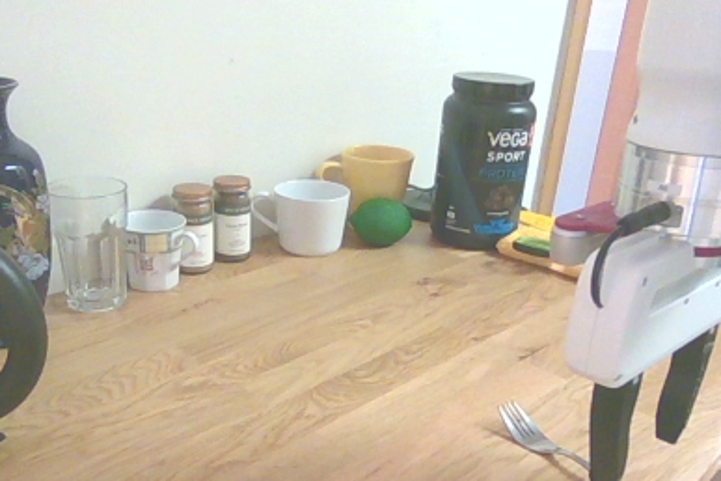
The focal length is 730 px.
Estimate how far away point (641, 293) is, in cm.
39.2
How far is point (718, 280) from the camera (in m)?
0.464
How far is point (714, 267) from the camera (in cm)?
46.0
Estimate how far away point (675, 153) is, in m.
0.401
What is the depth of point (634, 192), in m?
0.429
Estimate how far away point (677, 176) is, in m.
0.404
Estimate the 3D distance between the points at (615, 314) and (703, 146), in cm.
10.1
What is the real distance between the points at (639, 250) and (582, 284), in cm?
3.5
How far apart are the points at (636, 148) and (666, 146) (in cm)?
1.6
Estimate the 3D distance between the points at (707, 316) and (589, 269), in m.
0.122
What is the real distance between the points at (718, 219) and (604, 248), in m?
0.075
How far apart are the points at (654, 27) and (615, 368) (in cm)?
18.8
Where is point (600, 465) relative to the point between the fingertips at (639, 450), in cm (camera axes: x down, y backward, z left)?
0.4, 3.0, 4.0
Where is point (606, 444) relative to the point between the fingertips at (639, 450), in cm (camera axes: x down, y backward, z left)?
-1.2, 4.1, 4.0
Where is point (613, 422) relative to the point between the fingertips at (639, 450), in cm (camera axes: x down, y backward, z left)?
-2.9, 5.4, 4.1
